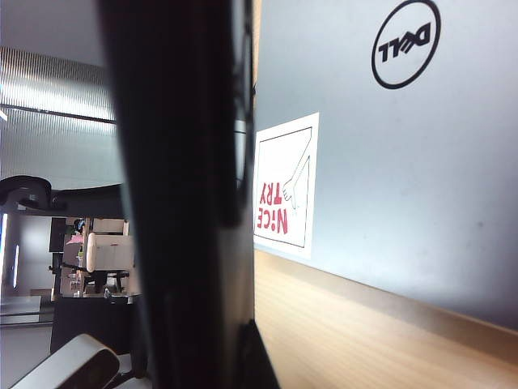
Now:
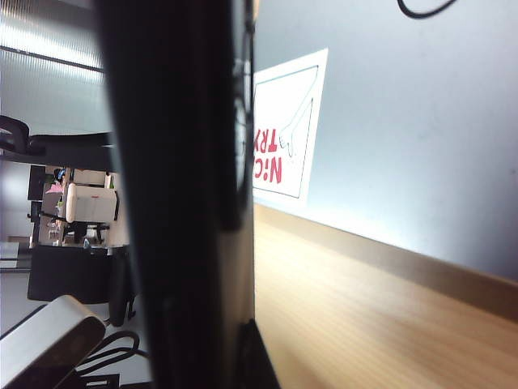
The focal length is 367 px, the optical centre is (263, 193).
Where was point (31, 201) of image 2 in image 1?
[52, 253]
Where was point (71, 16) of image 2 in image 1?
[87, 75]
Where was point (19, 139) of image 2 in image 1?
[43, 197]
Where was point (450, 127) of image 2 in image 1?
[427, 184]
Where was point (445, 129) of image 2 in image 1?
[423, 186]
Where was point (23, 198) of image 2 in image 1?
[44, 250]
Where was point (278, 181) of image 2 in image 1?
[285, 232]
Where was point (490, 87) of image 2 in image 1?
[456, 149]
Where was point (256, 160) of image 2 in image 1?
[264, 212]
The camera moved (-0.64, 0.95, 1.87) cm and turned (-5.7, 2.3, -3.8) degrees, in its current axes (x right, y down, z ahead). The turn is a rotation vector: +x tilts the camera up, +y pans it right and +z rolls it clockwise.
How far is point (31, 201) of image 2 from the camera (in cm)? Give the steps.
Match in image 1: (52, 253)
Lens distortion: small
Without the rotation = (52, 253) rotated by (5.7, -2.3, 3.8) degrees = (32, 202)
Shift in x = 32 − 31 = 1 px, too small to triangulate
Depth ≈ 432.1 cm
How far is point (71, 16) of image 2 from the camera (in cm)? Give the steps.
Match in image 1: (87, 75)
Lens distortion: small
Without the rotation = (87, 75) rotated by (5.7, -2.3, 3.8) degrees = (71, 17)
Shift in y = 17 − 16 = 1 px, too small to triangulate
Depth ≈ 371.1 cm
